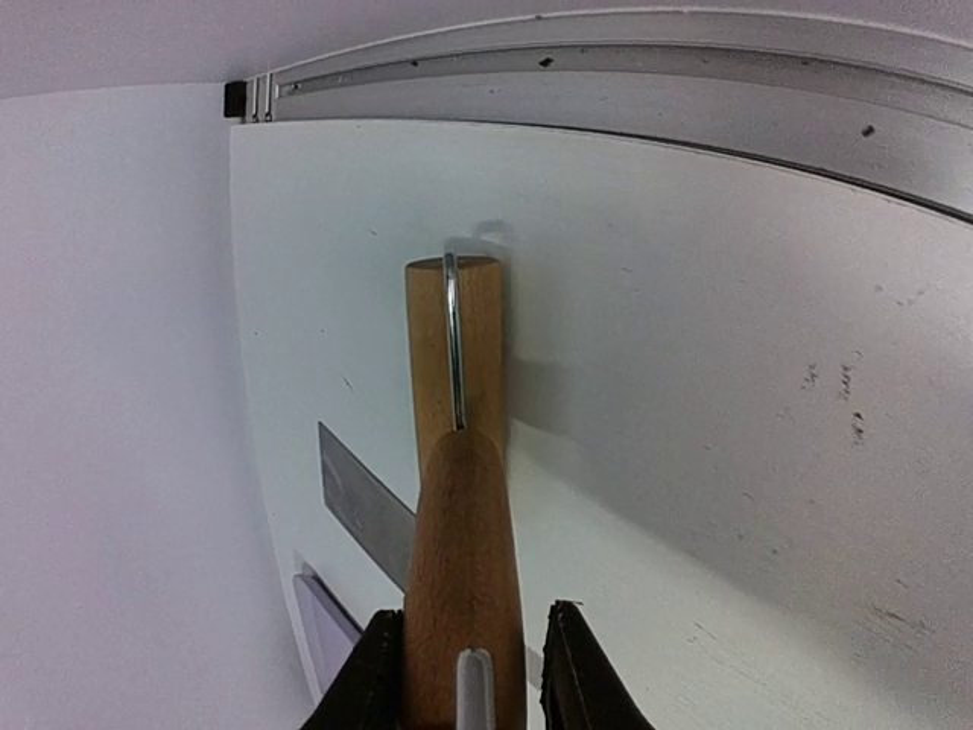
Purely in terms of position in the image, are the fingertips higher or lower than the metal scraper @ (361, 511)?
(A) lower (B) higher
(A) lower
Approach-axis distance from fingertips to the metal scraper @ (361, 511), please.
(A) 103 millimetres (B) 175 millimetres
(B) 175 millimetres
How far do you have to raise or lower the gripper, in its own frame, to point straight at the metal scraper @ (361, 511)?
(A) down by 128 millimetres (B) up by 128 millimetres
(A) down by 128 millimetres
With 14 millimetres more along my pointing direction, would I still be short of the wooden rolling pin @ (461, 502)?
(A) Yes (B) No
(A) Yes
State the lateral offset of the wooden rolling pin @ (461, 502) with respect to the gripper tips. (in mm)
left by 2 millimetres
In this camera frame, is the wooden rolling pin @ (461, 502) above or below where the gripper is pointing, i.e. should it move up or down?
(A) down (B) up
(B) up
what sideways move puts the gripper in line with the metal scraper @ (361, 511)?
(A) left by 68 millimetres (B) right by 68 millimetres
(A) left by 68 millimetres
